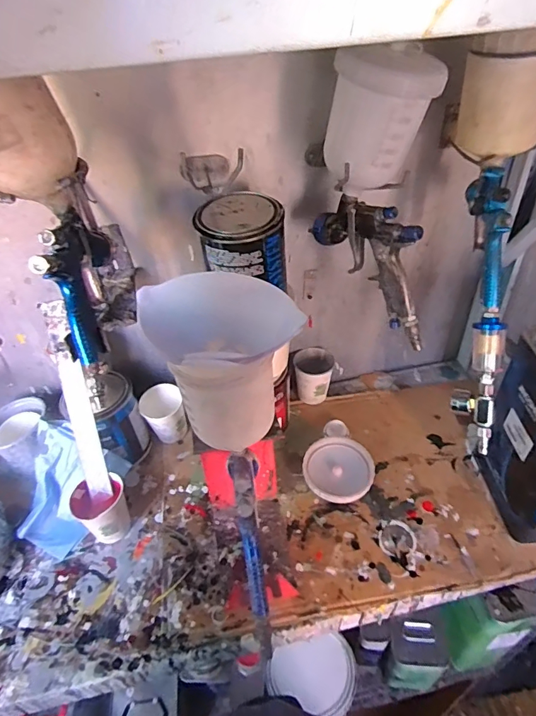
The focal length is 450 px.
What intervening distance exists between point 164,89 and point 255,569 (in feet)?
1.760

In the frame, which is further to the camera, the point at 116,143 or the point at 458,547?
the point at 458,547

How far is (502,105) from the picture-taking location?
17.74 inches

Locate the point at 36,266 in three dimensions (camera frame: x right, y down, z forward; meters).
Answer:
(-0.202, -0.080, 0.391)

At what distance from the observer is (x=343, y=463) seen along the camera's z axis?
0.700 m

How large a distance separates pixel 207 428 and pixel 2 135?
0.987 feet

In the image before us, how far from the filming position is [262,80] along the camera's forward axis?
509 mm

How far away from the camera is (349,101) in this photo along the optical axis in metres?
0.446

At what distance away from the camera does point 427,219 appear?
69.0cm

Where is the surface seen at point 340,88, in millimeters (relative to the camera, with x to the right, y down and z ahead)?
(73, -270, 450)

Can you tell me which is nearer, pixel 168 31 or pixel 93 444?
pixel 168 31

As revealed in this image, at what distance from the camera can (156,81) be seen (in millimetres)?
500

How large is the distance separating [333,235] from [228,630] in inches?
20.48

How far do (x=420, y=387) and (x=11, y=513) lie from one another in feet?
2.439

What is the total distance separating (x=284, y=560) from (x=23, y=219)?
571mm

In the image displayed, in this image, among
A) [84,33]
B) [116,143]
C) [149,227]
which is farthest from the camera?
[149,227]

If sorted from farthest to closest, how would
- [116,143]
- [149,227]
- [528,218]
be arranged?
[528,218] > [149,227] > [116,143]

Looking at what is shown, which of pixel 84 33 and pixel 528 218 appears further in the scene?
pixel 528 218

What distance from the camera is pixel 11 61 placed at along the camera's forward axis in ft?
0.476

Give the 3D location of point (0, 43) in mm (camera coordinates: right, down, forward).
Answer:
(-84, -99, 141)

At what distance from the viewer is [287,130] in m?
0.559

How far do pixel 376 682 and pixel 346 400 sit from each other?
0.624 m

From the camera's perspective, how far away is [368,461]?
693 millimetres
